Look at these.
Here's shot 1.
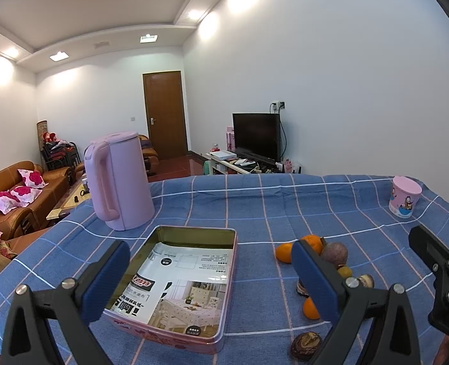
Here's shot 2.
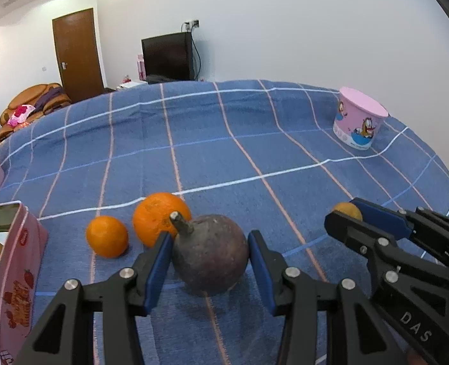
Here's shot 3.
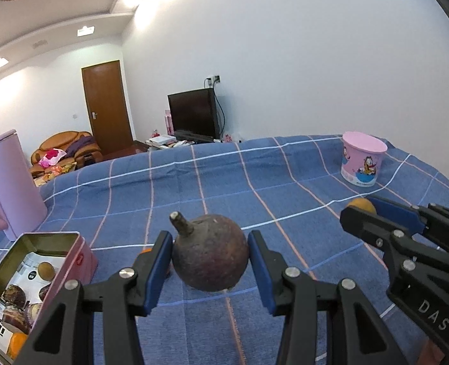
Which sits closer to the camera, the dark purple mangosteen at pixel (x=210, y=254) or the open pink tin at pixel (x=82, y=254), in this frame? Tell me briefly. It's the dark purple mangosteen.
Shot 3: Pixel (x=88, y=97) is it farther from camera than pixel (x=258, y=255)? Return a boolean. true
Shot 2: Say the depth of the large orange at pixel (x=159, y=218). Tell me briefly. It's about 0.13 metres away.
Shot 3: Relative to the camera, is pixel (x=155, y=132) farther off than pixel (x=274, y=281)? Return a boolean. true
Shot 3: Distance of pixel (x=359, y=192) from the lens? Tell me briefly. 0.30 metres, roughly.
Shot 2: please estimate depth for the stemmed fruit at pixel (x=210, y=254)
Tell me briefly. 0.10 metres.
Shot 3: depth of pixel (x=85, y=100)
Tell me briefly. Around 3.01 metres.
